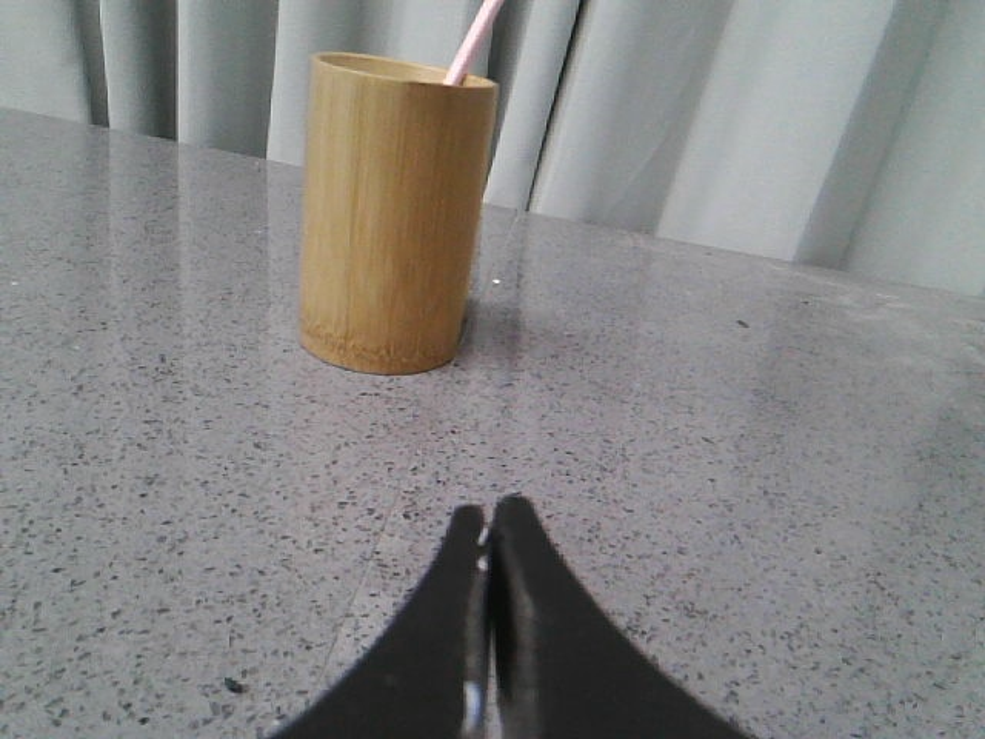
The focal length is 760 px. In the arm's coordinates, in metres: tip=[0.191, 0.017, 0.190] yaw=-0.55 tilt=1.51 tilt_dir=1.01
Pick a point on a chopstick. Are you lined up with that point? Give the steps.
Chopstick: pixel (473, 39)
Spot straight below the gripper: below the picture
Error right in the picture ≈ -0.017 m
Error up in the picture ≈ 0.288 m
Picture right, in the arm's axes = (cos(yaw), sin(yaw)) = (cos(-0.55), sin(-0.55)) = (0.853, -0.523)
Picture up, in the arm's axes = (-sin(yaw), cos(yaw)) = (0.523, 0.853)
Move = error right × picture right + error up × picture up = -0.017 × (0.853, -0.523) + 0.288 × (0.523, 0.853) = (0.136, 0.255) m
Goal = tip + move = (0.191, 0.017) + (0.136, 0.255) = (0.327, 0.272) m
Length of the move = √(0.136² + 0.255²) = 0.289 m
Lined up (within 0.02 m)? 0.289 ≥ 0.02, so no
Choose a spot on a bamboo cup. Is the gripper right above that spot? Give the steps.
Bamboo cup: pixel (396, 214)
Spot straight below the gripper: below the picture
Error right in the picture ≈ -0.041 m
Error up in the picture ≈ 0.213 m
Picture right, in the arm's axes = (cos(yaw), sin(yaw)) = (cos(-0.55), sin(-0.55)) = (0.853, -0.523)
Picture up, in the arm's axes = (-sin(yaw), cos(yaw)) = (0.523, 0.853)
Move = error right × picture right + error up × picture up = -0.041 × (0.853, -0.523) + 0.213 × (0.523, 0.853) = (0.076, 0.203) m
Goal = tip + move = (0.191, 0.017) + (0.076, 0.203) = (0.267, 0.220) m
Length of the move = √(0.076² + 0.203²) = 0.217 m
Lined up (within 0.02 m)? 0.217 ≥ 0.02, so no
